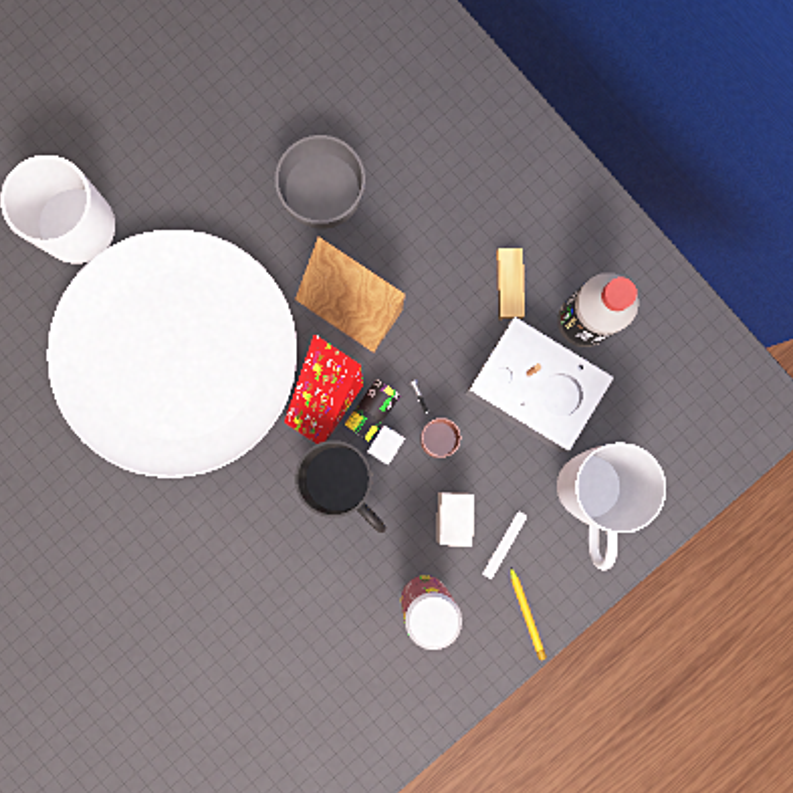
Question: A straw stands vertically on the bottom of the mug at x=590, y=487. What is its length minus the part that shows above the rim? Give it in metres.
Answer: 0.112

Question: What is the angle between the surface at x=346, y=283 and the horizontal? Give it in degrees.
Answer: 54

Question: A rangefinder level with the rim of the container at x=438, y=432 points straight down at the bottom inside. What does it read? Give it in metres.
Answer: 0.037

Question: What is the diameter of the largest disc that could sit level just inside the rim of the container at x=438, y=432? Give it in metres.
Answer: 0.039

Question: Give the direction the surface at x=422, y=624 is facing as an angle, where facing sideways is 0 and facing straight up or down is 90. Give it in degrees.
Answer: 89

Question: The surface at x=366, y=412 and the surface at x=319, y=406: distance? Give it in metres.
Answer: 0.058

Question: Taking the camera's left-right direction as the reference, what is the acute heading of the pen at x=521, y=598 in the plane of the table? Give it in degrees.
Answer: 71

